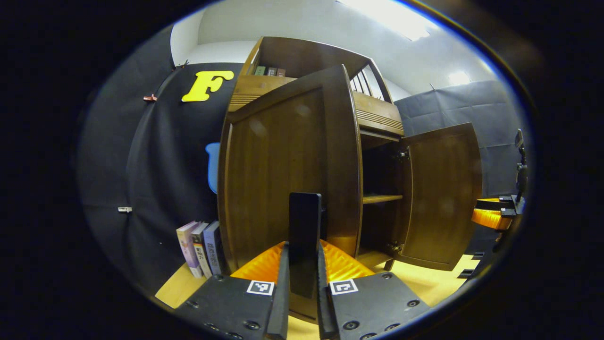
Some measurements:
Prompt: Would you say the point at (174,151) is behind the point at (399,150), depth-wise, from the camera's view? Return JSON.
Response: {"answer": true}

Prompt: From this vantage point, how far off is the point at (368,206)? Report lengths in centimetres. Round it. Return JSON.
Response: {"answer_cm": 64}

Prompt: depth of the point at (322,127)
Report lengths in centimetres. Round it. Return JSON.
Response: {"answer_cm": 16}

Prompt: Give me the depth of the point at (178,171). Report lengths in centimetres. Round it. Return JSON.
Response: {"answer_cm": 61}

Prompt: I want to know how far the point at (310,281) is from the camera. Report lengths in centimetres. Round it. Return JSON.
Response: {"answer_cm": 10}

Prompt: The point at (413,104) — depth? Report lengths in centimetres. Round it. Return JSON.
Response: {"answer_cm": 97}

